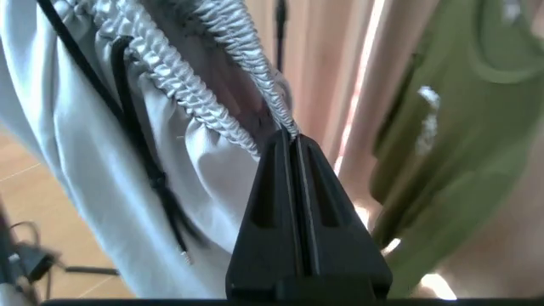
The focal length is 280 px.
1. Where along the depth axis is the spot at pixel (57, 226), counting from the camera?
approximately 1.180m
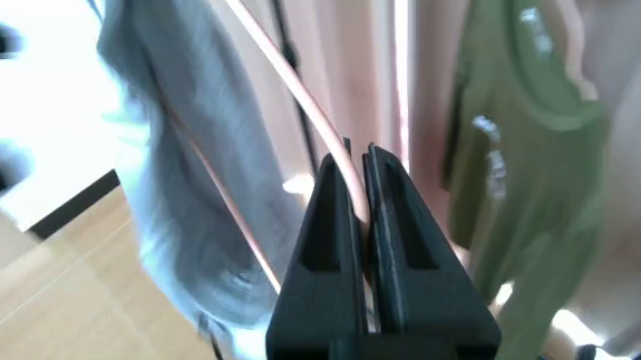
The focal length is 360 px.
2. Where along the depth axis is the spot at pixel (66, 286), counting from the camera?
approximately 1.447m
